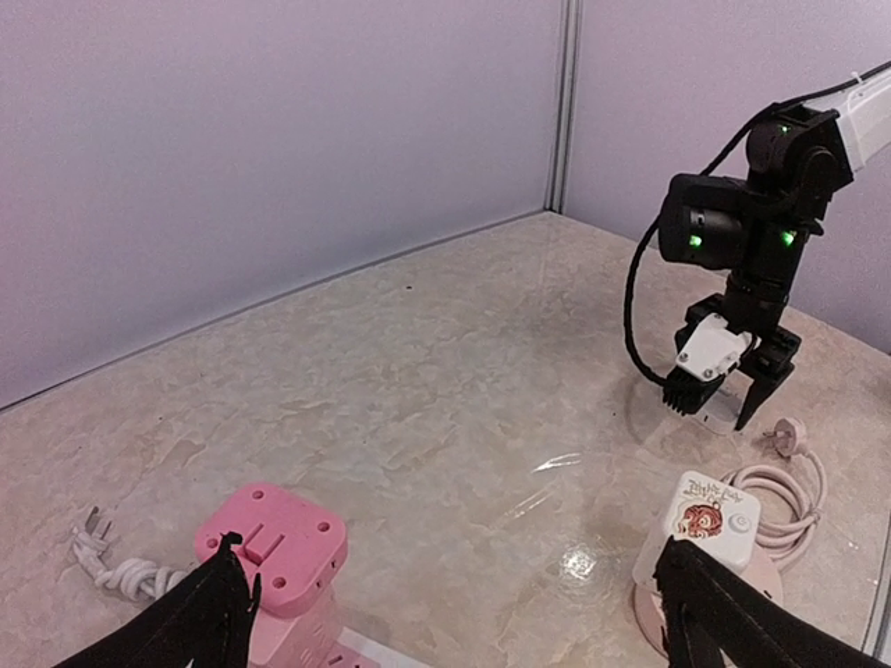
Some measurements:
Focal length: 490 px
Align with the white cube-shaped plug block: left or right?
right
How much more forward travel do the fingers need to be level with the white cube-shaped plug block, in centimeters? Round it. Just the number.
10
